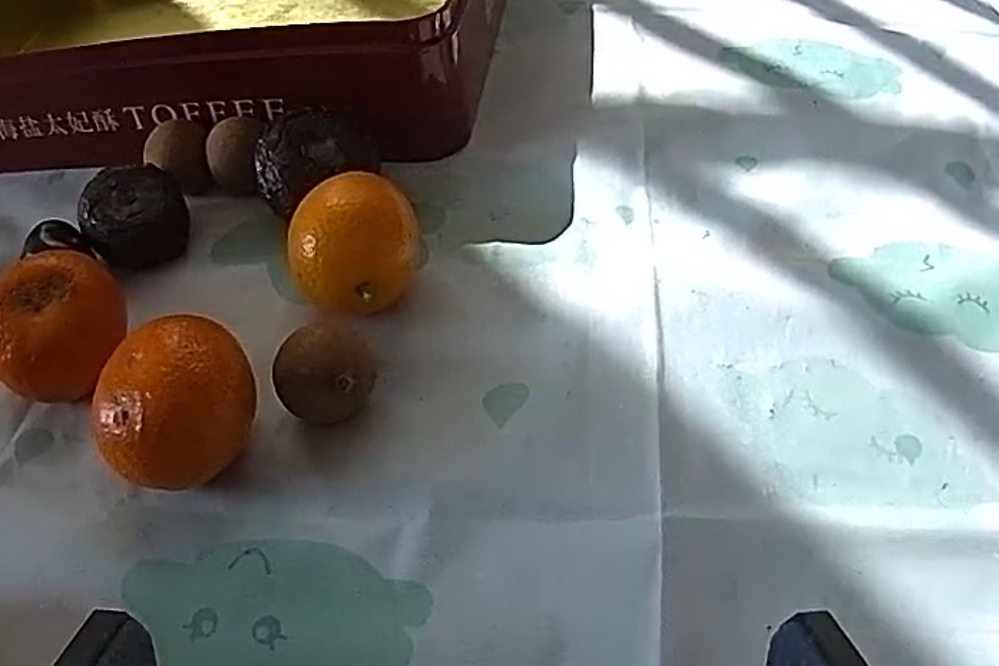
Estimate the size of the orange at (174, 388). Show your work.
Physical size: about 3.9 cm
Endpoints: (174, 315), (174, 489)
Apparent size = 489 - 315 = 174 px
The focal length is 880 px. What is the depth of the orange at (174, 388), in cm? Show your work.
Depth = focal length * physical size / apparent size = 880 * 3.9 / 174 = 19.7 cm
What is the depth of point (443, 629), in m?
0.177
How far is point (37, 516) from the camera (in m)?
0.202
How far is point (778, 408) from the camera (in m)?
0.204
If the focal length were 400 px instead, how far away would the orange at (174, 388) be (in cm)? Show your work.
Depth = focal length * physical size / apparent size = 400 * 3.9 / 174 = 9.0 cm
